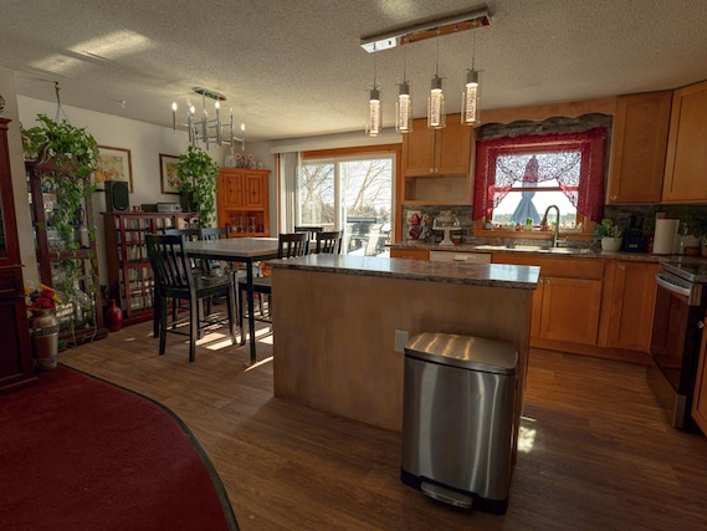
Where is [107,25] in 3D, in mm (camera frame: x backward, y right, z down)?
(-2174, -1436, -1405)

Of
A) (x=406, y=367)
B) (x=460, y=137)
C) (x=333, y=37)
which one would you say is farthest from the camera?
(x=460, y=137)

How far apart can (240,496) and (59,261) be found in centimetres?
303

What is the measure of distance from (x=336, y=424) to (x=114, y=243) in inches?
131

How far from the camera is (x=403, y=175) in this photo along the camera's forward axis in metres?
4.20

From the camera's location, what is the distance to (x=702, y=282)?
6.33 feet

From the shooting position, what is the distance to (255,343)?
321cm

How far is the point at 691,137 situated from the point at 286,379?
3611mm

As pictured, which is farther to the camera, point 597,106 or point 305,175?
point 305,175

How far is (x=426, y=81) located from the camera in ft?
9.77

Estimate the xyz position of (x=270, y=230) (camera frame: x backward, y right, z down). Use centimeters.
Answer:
(-580, -131, -55)

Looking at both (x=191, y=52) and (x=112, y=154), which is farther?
(x=112, y=154)

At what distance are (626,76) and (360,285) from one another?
269 cm

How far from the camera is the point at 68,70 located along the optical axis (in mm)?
2869

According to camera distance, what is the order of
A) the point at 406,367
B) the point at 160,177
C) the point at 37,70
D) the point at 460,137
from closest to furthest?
the point at 406,367 → the point at 37,70 → the point at 460,137 → the point at 160,177

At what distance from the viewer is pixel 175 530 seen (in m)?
1.39

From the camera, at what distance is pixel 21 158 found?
2.79 metres

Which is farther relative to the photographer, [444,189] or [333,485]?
[444,189]

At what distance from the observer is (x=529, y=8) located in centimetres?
187

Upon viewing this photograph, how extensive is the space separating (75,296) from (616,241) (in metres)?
5.02

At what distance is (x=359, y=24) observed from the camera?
6.86 ft

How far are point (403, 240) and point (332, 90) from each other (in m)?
2.01

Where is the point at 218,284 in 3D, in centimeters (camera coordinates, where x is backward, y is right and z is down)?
(-324, -119, 16)
